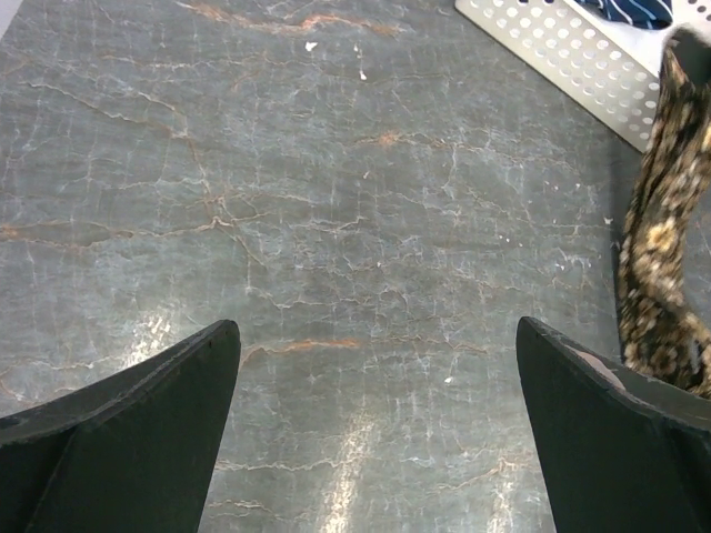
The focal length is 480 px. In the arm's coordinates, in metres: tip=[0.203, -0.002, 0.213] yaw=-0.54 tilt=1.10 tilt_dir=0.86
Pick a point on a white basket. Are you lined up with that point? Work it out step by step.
White basket: pixel (594, 54)
Spot straight below the gripper: (285, 345)
Error right in the picture: about 0.245 m
Error up in the picture: about 0.243 m
Picture right, in the arm's axes = (cos(yaw), sin(yaw)) = (cos(-0.54), sin(-0.54)) = (0.858, -0.514)
Picture up, in the arm's axes = (-sin(yaw), cos(yaw)) = (0.514, 0.858)
Move = error right * picture right + error up * picture up = 0.245 * (0.858, -0.514) + 0.243 * (0.514, 0.858) = (0.335, 0.083) m
Target = tip + move = (0.203, -0.002) + (0.335, 0.083) = (0.538, 0.081) m
Length of the move = sqrt(0.335^2 + 0.083^2) = 0.345 m
Lined up (within 0.02 m)? 0.345 >= 0.02, so no
